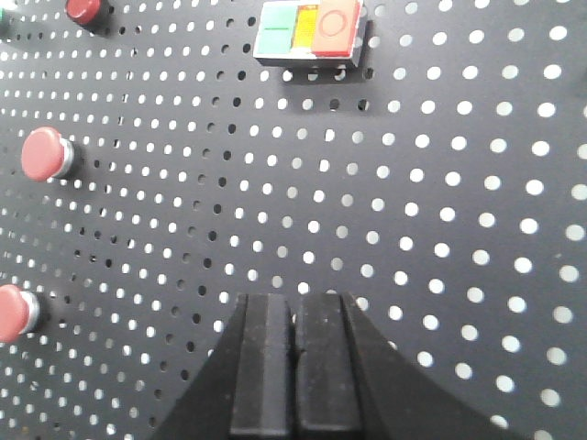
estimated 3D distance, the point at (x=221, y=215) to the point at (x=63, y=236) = 13.6 cm
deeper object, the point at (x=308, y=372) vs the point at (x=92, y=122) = the point at (x=92, y=122)
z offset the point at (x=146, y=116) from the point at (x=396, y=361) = 21.3 cm
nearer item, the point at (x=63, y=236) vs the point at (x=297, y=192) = the point at (x=297, y=192)
